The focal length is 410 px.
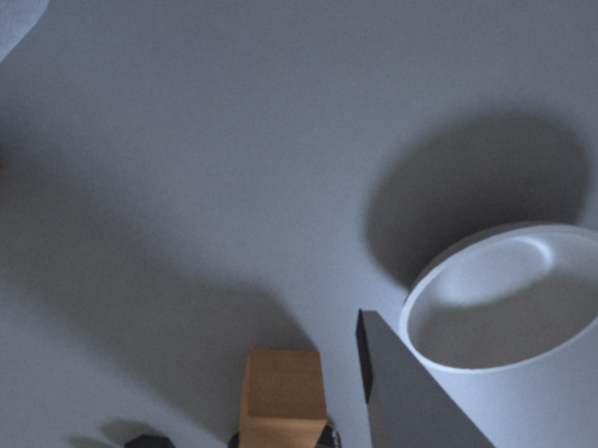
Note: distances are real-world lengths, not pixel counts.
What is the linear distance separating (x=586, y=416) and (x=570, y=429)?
0.016 metres

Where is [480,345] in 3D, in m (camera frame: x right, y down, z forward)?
(0.079, 0.053, 0.177)

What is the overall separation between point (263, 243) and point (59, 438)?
18.1 cm

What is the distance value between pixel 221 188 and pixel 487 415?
21.5 cm

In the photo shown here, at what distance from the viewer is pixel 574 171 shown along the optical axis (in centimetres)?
13.9

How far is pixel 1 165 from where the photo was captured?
124 millimetres

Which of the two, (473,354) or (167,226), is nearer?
(167,226)

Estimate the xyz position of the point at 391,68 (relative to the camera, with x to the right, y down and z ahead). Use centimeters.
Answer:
(2.6, -4.3, 11.3)

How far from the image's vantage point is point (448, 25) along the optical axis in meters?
0.108

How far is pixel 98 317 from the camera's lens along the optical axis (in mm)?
168

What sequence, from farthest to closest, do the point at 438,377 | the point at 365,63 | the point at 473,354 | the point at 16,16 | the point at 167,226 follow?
the point at 438,377
the point at 473,354
the point at 167,226
the point at 365,63
the point at 16,16

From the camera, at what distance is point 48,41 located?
0.340 ft

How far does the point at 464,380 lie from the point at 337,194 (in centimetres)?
14.2

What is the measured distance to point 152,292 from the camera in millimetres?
161

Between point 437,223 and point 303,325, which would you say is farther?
point 303,325

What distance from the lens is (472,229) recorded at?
5.98 inches

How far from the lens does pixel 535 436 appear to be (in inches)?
10.42
